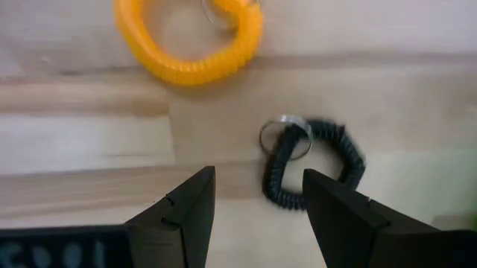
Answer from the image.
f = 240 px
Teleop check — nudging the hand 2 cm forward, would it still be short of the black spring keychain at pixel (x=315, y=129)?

Yes.

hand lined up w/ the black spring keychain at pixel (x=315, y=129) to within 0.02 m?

No.

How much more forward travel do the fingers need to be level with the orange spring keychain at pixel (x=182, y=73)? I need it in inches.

0.7 in.

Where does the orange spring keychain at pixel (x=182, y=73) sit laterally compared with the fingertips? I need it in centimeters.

3.7 cm to the left.

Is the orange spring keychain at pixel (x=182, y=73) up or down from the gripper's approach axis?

Up.

